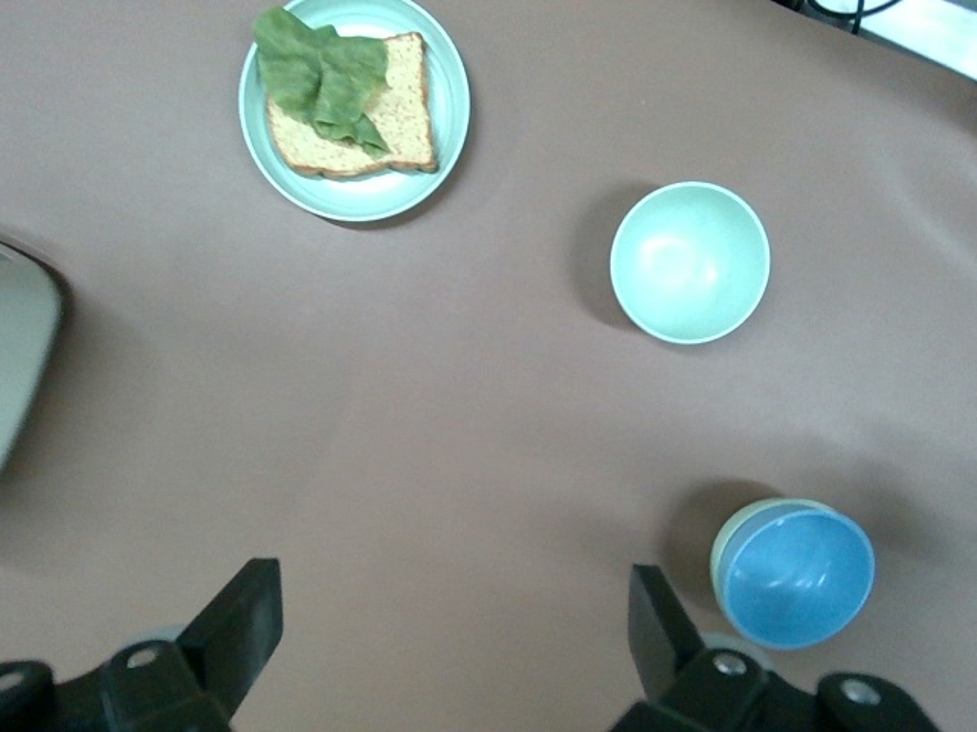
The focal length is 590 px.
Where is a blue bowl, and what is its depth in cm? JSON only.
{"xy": [796, 575], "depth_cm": 55.1}
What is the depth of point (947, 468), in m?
0.57
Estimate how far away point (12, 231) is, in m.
0.54
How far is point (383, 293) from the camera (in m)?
0.55
